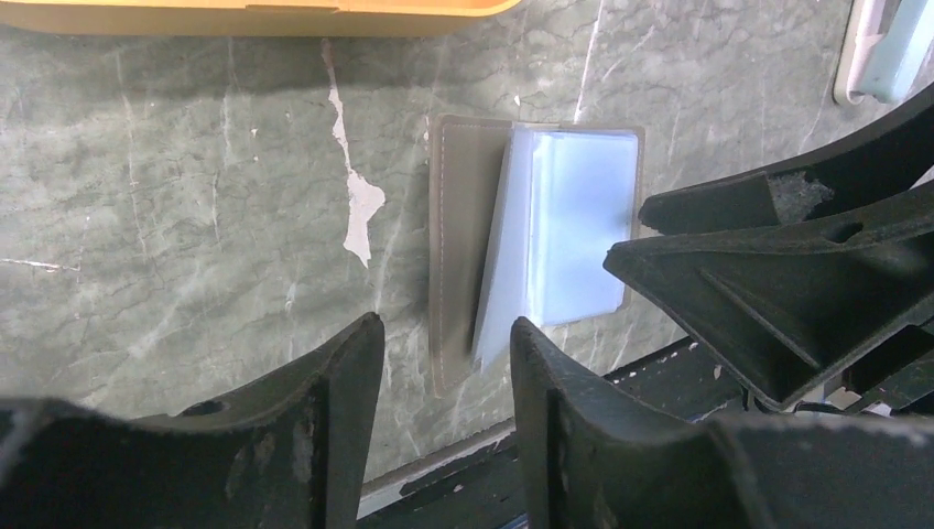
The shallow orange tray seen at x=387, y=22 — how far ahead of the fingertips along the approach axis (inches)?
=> 3.1 inches
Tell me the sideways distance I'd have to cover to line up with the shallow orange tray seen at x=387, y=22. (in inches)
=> 0.8 inches to the left
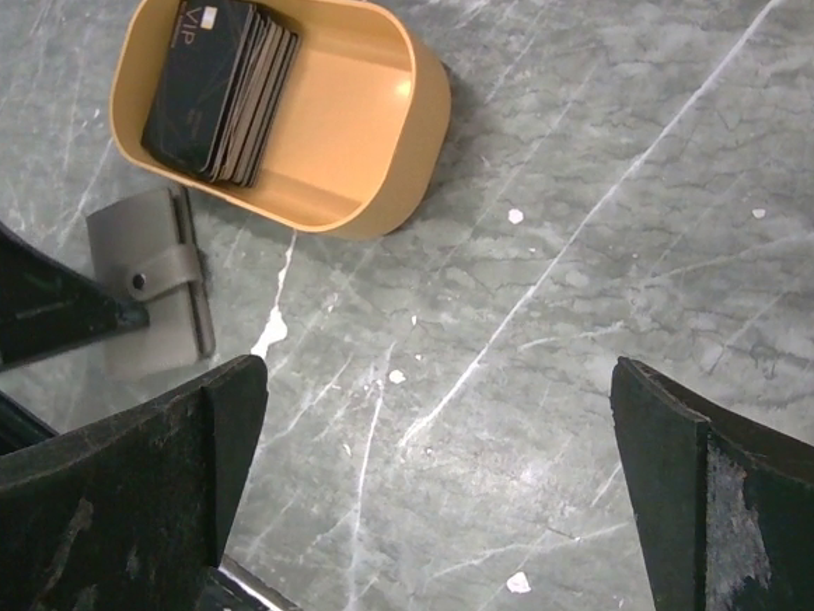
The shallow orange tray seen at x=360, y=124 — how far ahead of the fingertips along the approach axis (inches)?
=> 7.1 inches
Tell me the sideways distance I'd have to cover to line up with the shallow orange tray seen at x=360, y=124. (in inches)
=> 1.8 inches to the left
